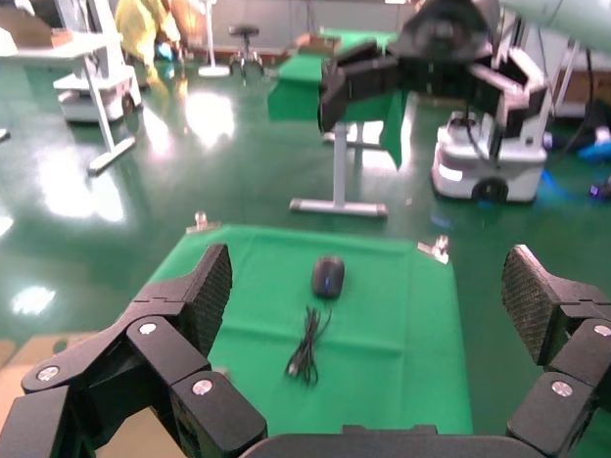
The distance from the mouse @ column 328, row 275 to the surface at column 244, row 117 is 2.97 metres.
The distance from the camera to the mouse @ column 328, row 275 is 0.79 metres.
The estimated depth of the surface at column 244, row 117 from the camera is 3.54 metres.
